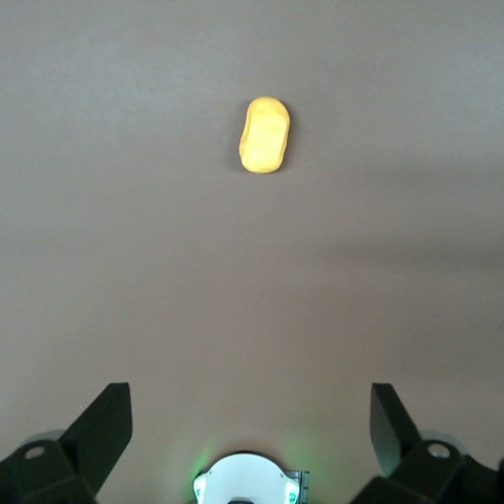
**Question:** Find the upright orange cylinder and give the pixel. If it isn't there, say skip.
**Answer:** skip

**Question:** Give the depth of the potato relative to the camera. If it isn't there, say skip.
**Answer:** about 499 mm

